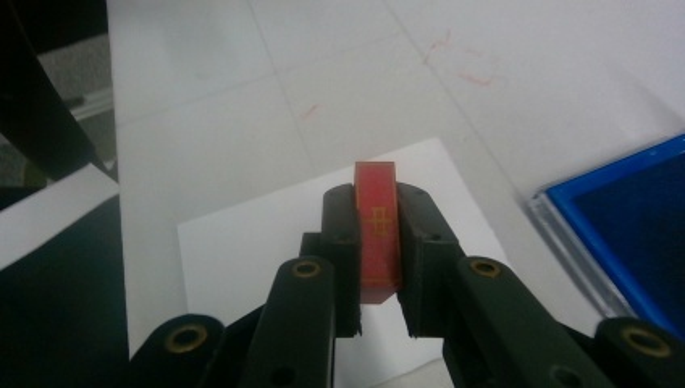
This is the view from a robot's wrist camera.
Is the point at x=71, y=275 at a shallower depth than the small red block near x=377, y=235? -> No
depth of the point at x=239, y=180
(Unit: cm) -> 19.4 cm
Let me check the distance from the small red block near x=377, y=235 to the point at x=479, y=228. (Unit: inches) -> 3.8 in
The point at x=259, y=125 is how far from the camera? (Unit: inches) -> 8.3 in
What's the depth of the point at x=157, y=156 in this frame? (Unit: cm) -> 20.6 cm
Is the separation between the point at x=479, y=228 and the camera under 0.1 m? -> No
